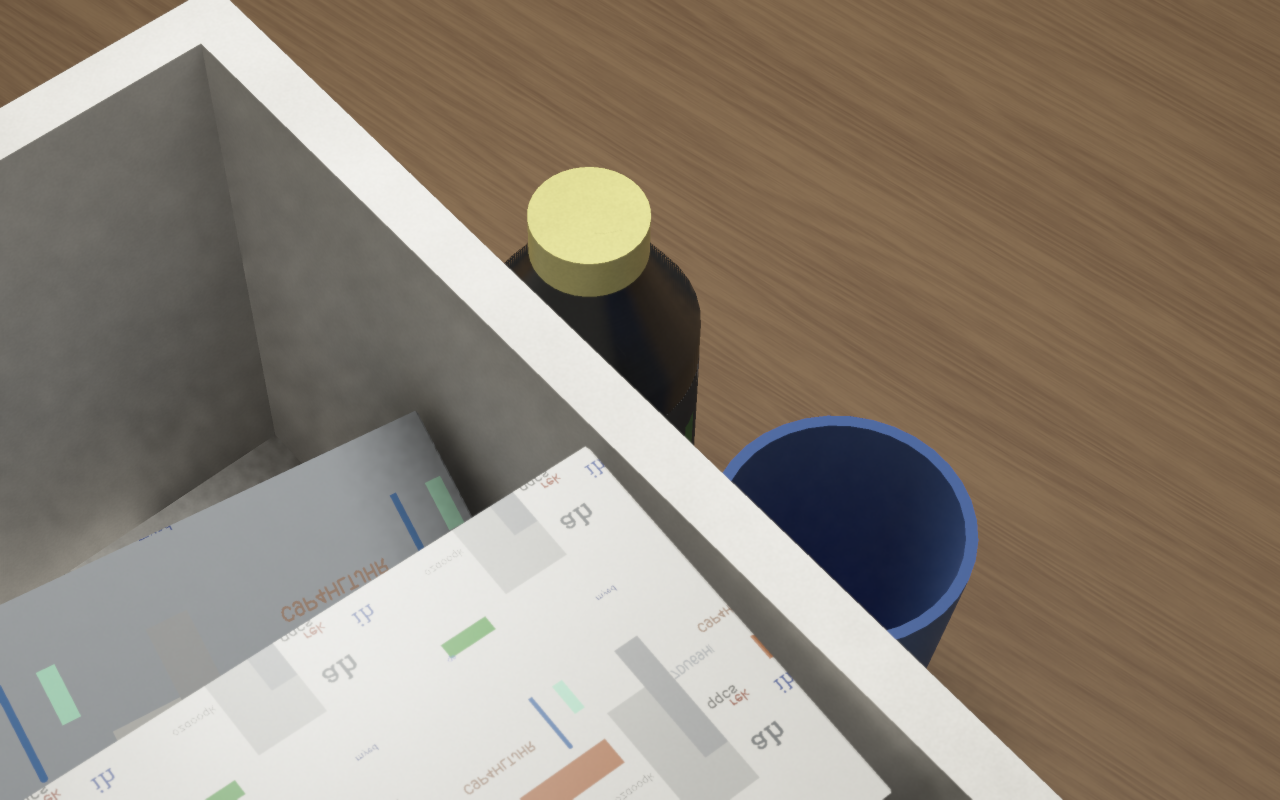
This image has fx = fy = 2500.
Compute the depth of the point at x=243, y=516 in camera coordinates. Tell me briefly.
Close to 57.3 cm.
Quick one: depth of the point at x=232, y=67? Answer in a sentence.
The depth is 58.8 cm.
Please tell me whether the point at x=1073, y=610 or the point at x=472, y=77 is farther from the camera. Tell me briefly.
the point at x=472, y=77
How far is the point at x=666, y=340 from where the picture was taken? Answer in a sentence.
That's 62.5 cm.
